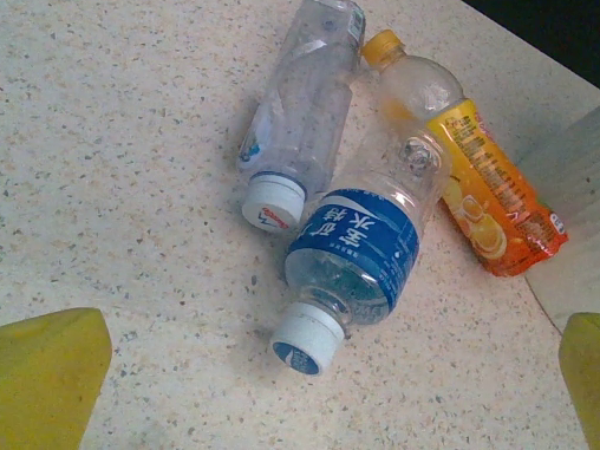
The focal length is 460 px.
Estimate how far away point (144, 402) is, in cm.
20.2
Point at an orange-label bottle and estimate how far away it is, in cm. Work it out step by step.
Pixel: (487, 193)
Opposite edges: (381, 32), (535, 263)
Apparent size = sqrt((535 - 381)^2 + (263 - 32)^2) = 278 px
Actual size: about 20.0 cm
Distance from the camera = focal length * actual size / apparent size = 460 * 20.0 / 278 = 33.1 cm
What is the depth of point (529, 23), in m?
0.573
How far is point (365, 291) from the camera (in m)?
0.224
